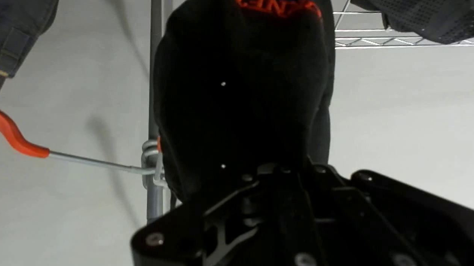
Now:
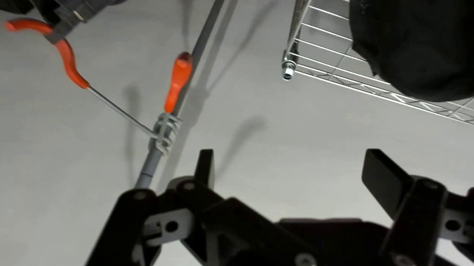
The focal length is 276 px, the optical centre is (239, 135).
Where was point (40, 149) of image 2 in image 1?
[18, 226]
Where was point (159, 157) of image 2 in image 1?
[160, 193]
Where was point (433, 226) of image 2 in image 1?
on the gripper
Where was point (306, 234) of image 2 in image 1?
on the gripper
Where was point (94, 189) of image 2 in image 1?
[98, 248]
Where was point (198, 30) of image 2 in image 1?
[142, 29]
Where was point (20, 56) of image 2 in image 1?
out of view
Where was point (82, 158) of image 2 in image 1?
[70, 218]
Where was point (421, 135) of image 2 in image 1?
[411, 70]
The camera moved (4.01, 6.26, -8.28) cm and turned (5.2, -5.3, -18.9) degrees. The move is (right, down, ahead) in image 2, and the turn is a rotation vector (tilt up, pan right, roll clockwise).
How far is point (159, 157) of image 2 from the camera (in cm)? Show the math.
Match in image 1: (160, 193)
Lens distortion: small
With the camera's turn undone = (160, 193) rotated by (-5.2, 5.3, 18.9) degrees = (167, 193)
Shift in y = 193 - 157 = 36 px
Pixels from centre = 193 - 135 = 58 px
Depth = (focal length * move down - pixels from centre * move ahead) / shift = (276 * 6.26 - 58 * (-8.28)) / 36 = (1727.76 - (-480.24)) / 36 = 2208 / 36 = 61.3 cm
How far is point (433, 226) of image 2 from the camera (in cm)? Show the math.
Match in image 1: it moves with the camera, so can't triangulate
Depth by eye: about 8.6 cm
